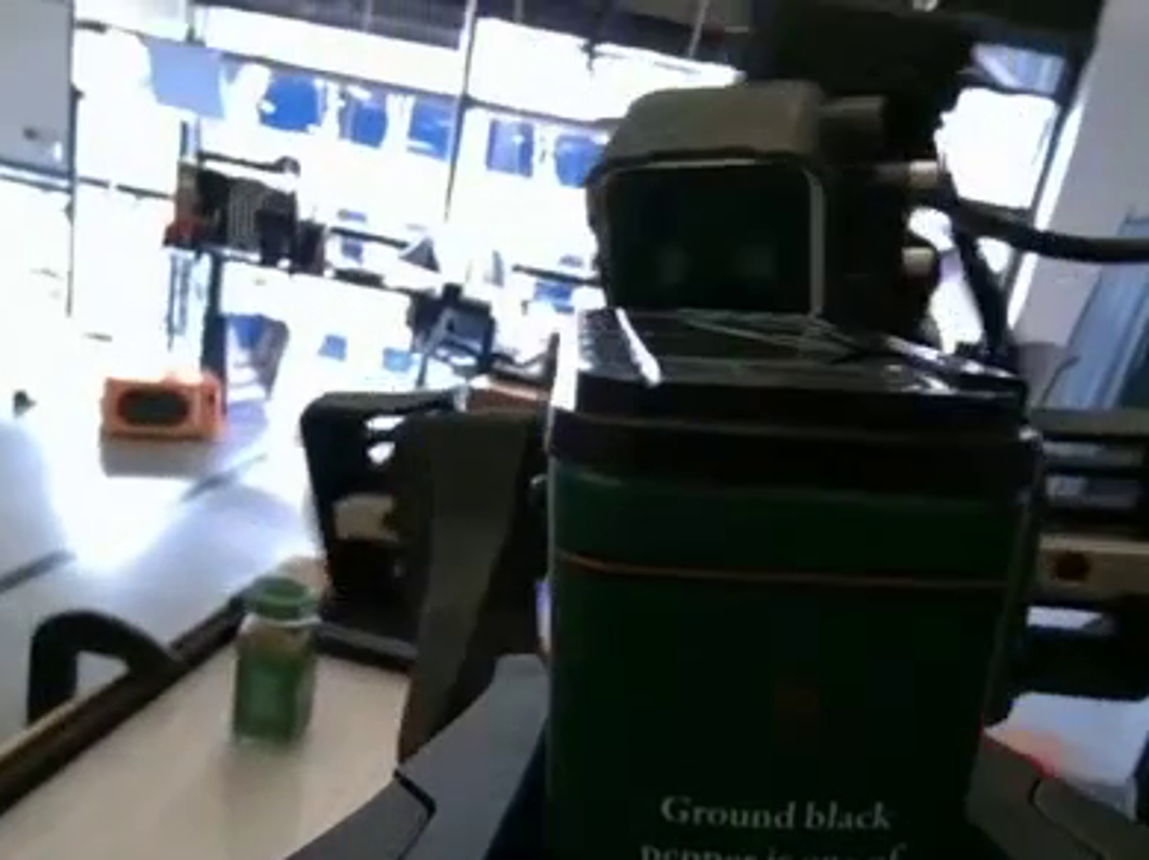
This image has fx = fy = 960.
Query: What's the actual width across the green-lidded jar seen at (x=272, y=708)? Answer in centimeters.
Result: ~4.7 cm.
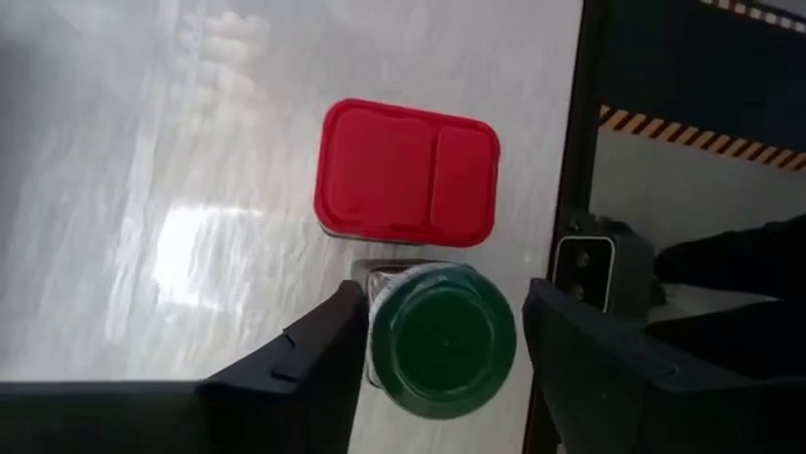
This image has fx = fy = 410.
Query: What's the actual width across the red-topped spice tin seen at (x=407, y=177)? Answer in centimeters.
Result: ~6.1 cm.
